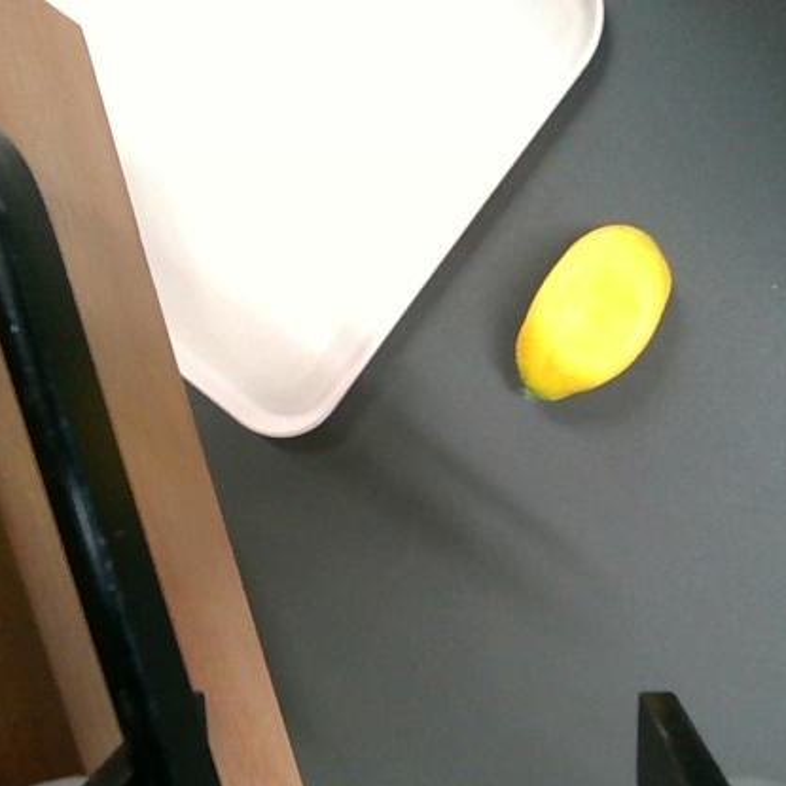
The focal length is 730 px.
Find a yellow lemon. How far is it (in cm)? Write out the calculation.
Position in the image: (597, 307)
Opposite edges: (539, 396), (647, 234)
Size in the image = √((647 − 539)² + (396 − 234)²) = 195 px
Real size ≈ 8.5 cm
Depth = focal length × real size / size in the image = 730 × 8.5 / 195 = 31.8 cm
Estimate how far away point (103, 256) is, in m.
0.17
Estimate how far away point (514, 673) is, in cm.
38.6
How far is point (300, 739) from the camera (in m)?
0.41
